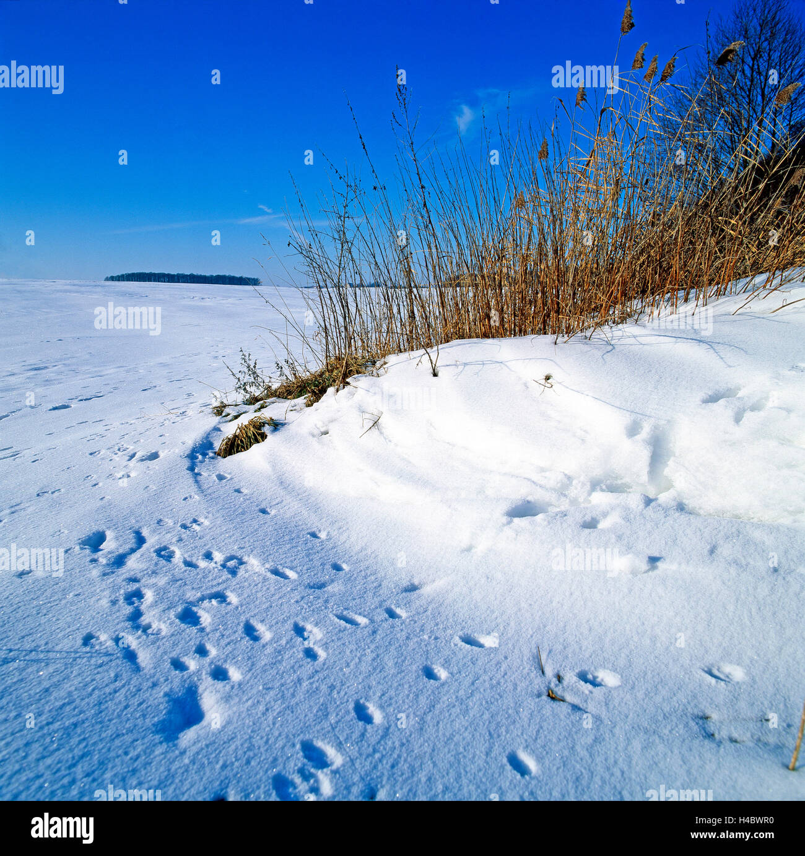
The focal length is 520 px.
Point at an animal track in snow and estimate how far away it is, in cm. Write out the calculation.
Location: (181, 714)
Edge pixels: (165, 739), (197, 688)
Size in the image = sqrt((197 - 165)^2 + (739 - 688)^2) = 60 px
Actual size: about 14.5 cm
Distance = focal length * actual size / size in the image = 520 * 14.5 / 60 = 125.7 cm
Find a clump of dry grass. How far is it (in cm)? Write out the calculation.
Location: (246, 436)
Edge pixels: (216, 453), (273, 418)
Size in the image = sqrt((273 - 216)^2 + (453 - 418)^2) = 67 px
Actual size: about 35.9 cm
Distance = focal length * actual size / size in the image = 520 * 35.9 / 67 = 278.6 cm
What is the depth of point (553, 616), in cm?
153.2
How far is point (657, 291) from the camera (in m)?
3.033
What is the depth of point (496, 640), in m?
1.487
